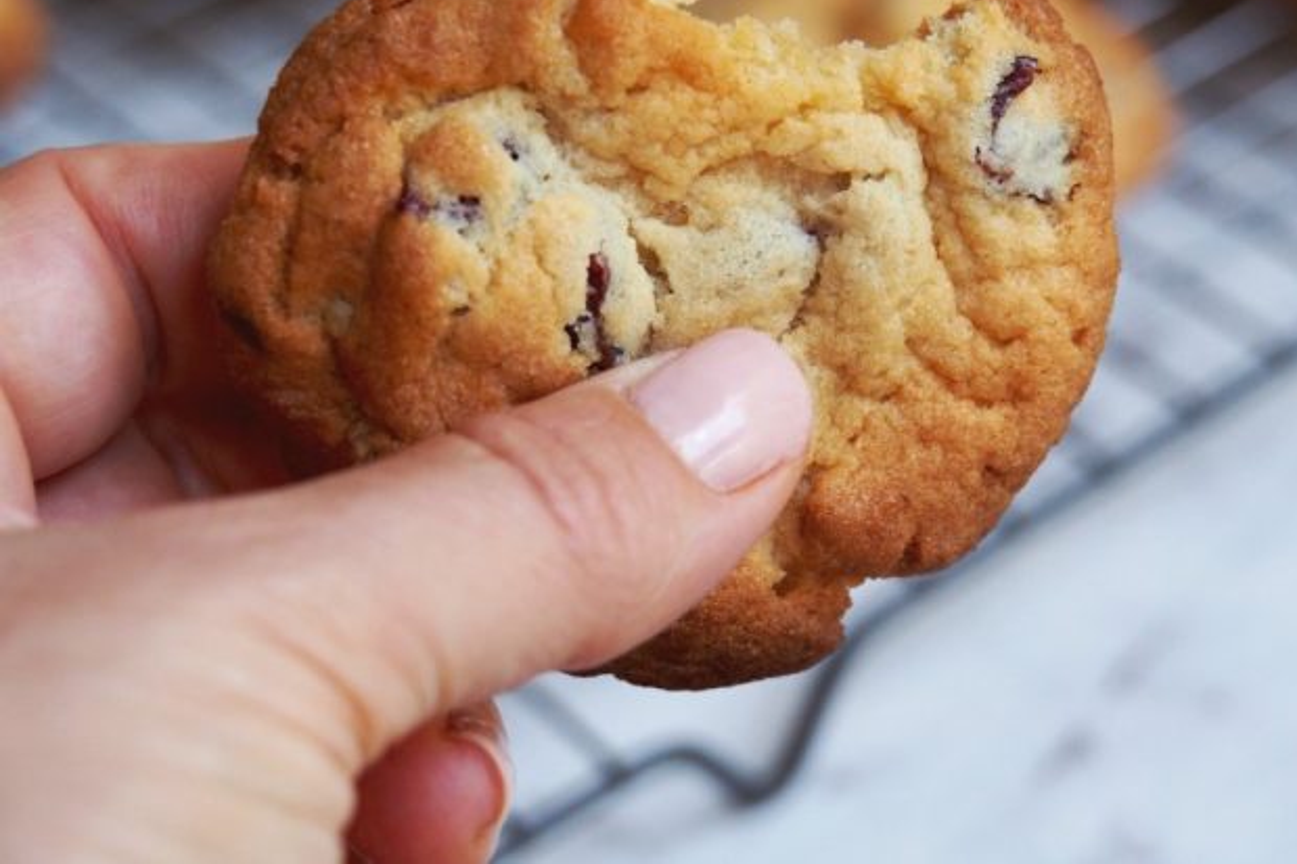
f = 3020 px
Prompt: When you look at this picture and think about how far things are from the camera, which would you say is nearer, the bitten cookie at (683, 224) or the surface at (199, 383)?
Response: bitten cookie at (683, 224)

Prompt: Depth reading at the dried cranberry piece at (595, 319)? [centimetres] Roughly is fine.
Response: 25

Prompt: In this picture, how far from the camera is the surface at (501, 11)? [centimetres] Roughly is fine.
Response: 24

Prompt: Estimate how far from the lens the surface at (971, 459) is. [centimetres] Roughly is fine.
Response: 25

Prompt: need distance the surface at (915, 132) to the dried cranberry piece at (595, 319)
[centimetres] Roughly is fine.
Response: 3

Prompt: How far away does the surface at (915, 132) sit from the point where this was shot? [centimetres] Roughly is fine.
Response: 25

